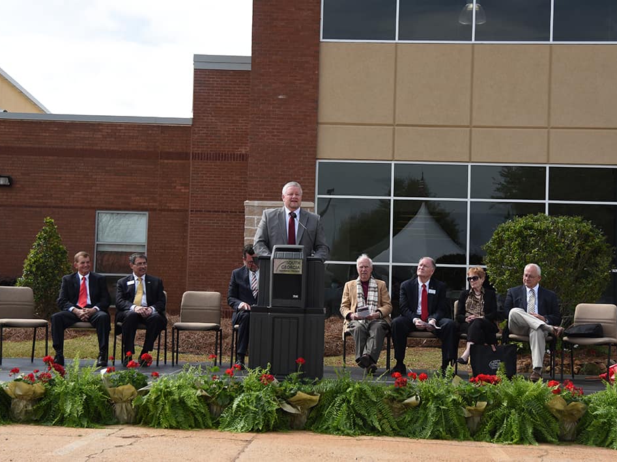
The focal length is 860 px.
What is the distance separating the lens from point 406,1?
15.7 meters

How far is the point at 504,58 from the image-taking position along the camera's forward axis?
15418mm

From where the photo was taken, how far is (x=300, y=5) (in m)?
15.8

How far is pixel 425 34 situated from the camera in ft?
51.2

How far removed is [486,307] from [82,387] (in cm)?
507

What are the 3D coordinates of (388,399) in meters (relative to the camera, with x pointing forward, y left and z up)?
(6.99, -0.65, -1.37)

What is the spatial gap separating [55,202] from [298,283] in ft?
39.0

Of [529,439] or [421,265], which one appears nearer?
[529,439]

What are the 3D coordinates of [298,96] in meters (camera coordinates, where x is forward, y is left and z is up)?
(15.74, 0.19, 2.46)

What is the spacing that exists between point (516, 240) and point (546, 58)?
4539 mm

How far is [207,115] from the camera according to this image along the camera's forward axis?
17666mm

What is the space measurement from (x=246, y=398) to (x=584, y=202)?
1041cm

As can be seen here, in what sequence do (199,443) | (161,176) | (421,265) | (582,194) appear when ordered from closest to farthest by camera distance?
(199,443) < (421,265) < (582,194) < (161,176)

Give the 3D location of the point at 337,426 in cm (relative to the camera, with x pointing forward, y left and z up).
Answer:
(681, -23, -155)

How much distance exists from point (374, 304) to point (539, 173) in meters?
6.50

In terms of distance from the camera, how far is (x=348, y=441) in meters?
6.53

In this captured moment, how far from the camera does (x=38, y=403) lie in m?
7.08

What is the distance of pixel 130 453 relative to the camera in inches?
230

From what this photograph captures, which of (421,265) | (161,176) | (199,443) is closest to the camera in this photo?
(199,443)

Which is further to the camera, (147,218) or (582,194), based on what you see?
(147,218)

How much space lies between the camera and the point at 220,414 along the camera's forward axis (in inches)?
276

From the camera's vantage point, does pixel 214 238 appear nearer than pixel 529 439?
No

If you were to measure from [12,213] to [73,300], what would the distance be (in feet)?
27.4
